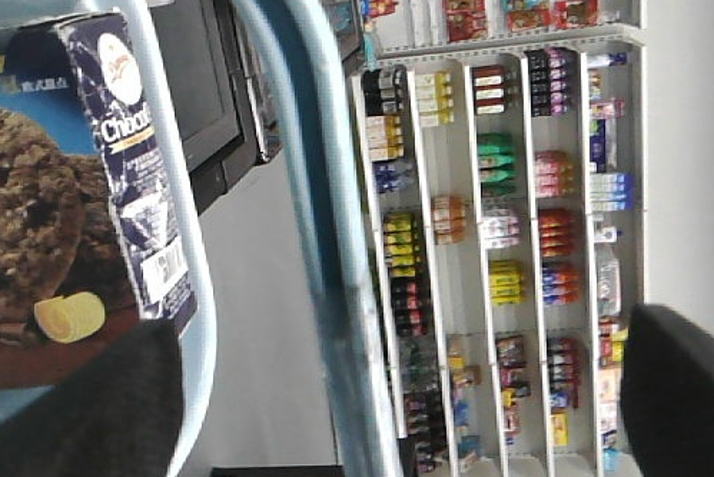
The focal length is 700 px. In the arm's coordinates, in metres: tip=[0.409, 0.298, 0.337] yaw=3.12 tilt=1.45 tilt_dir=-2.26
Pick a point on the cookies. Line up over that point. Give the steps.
Cookies: pixel (62, 198)
Spot straight below the gripper: (363, 357)
Error right in the image ~ 0.062 m, ignoring height (the point only appears left of the landing spot because of the viewpoint)
Error up in the image ~ 0.073 m
Image right, in the arm's axes = (cos(yaw), sin(yaw)) = (cos(3.12), sin(3.12)) = (-1.000, 0.022)
Image up, in the arm's axes = (-sin(yaw), cos(yaw)) = (-0.022, -1.000)
Move = error right * image right + error up * image up = 0.062 * (-1.000, 0.022) + 0.073 * (-0.022, -1.000) = (-0.064, -0.072) m
Goal = tip + move = (0.409, 0.298) + (-0.064, -0.072) = (0.345, 0.226) m
Length of the move = sqrt((-0.064)**2 + (-0.072)**2) = 0.096 m
Lined up before moving (within 0.02 m)? 0.096 >= 0.02, so no
